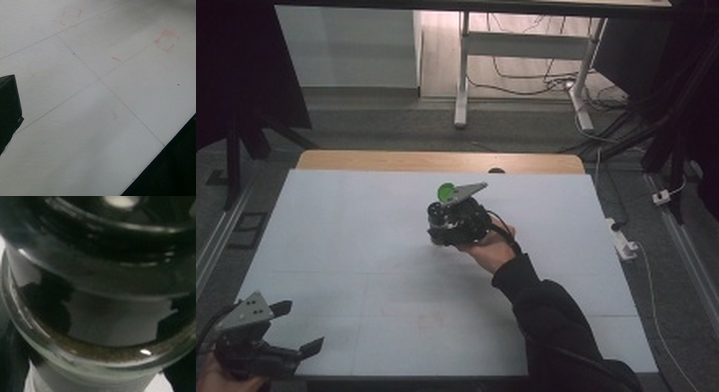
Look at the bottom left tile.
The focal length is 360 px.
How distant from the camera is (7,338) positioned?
76 mm

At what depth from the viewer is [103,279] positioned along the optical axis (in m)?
0.049

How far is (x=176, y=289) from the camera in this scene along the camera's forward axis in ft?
0.164

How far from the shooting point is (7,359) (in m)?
0.075

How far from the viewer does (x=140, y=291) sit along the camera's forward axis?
49mm

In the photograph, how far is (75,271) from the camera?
4.9 centimetres

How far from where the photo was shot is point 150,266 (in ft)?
0.165
